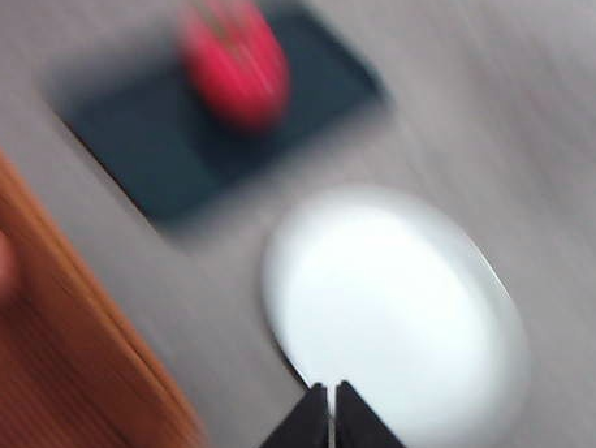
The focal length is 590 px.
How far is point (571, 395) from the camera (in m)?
0.456
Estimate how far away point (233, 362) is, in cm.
41.8
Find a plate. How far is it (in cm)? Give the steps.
Location: (394, 323)
Opposite edges: (272, 232), (522, 397)
Span in the image = sqrt((522 - 272)^2 + (397 - 232)^2) = 300 px
Physical span ≈ 23.2 cm
Distance from the camera = focal length * physical span / span in the image = 590 * 23.2 / 300 = 45.6 cm
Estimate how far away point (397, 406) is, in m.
0.421
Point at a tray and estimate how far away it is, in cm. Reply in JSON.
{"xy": [167, 141], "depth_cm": 50.0}
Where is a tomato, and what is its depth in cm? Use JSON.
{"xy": [234, 57], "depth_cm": 49.9}
